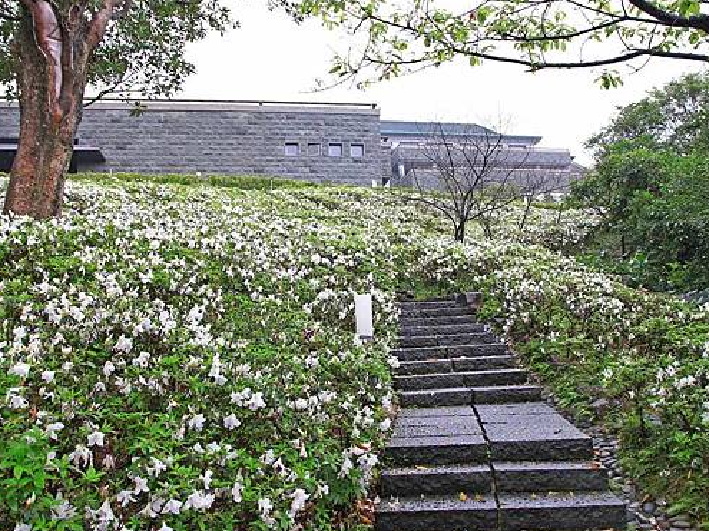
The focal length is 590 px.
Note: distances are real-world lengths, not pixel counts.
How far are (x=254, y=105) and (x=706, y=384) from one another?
2390 centimetres

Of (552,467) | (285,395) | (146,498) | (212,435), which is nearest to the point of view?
(146,498)

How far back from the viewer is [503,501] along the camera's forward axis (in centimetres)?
410

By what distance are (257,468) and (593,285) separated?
22.8 feet

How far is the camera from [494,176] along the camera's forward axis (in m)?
23.7

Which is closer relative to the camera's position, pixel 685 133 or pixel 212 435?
pixel 212 435

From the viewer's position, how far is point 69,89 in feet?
25.2

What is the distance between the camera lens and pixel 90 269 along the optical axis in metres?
5.43

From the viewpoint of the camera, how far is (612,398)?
212 inches

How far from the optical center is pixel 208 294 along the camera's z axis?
561cm

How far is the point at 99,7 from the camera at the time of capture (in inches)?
329

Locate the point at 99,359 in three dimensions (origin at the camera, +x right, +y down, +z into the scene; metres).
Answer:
(-1.58, 0.58, 3.66)

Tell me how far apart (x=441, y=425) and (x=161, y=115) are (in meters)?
22.7

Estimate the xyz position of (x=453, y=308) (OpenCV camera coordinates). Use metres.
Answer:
(1.50, 0.65, 8.88)

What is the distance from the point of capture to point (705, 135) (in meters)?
11.0

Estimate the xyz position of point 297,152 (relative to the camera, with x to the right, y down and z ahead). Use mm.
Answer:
(-2513, -4967, 25773)

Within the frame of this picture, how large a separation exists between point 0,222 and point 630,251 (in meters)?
12.2

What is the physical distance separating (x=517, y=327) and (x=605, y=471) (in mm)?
3282

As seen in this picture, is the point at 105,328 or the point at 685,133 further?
the point at 685,133

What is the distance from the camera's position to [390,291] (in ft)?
28.9

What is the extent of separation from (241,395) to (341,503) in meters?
0.95

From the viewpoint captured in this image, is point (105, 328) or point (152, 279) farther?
point (152, 279)

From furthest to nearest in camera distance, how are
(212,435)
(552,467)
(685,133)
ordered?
(685,133) > (552,467) > (212,435)
